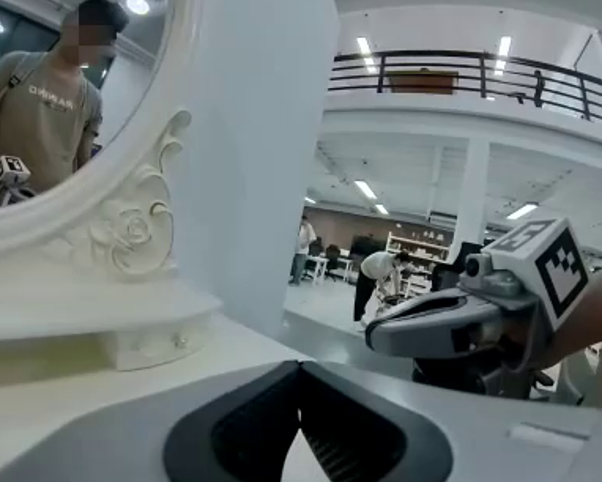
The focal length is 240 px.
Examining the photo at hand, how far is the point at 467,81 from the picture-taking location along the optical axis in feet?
7.630

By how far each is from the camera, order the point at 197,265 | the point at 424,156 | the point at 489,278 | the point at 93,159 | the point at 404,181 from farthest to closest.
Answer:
the point at 404,181, the point at 424,156, the point at 197,265, the point at 93,159, the point at 489,278

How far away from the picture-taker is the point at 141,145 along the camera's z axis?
12.93 inches

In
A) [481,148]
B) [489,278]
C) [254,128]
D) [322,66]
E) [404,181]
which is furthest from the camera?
[404,181]

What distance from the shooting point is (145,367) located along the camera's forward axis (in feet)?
0.954

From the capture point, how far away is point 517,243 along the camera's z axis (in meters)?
0.160

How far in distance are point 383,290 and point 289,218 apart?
2.934 meters

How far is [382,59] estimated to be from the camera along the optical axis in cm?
277.8

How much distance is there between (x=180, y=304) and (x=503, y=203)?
4.945 meters

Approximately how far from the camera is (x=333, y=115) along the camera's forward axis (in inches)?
118.94

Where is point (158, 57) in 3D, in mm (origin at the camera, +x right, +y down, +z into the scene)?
(-260, -339, 334)

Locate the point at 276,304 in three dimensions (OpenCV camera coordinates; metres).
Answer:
(-0.096, 0.251, 0.911)

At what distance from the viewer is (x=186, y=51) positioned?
0.351 m

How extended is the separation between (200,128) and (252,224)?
30.9 centimetres

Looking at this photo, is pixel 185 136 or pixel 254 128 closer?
pixel 185 136

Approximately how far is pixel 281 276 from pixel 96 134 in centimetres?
73.4

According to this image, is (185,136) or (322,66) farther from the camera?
(322,66)

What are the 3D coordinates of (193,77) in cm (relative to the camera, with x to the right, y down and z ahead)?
(-20.8, -31.8, 38.6)

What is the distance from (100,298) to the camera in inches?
10.73

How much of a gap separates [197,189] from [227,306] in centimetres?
33.9

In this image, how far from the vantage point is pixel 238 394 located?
70mm

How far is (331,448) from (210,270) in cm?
54.1
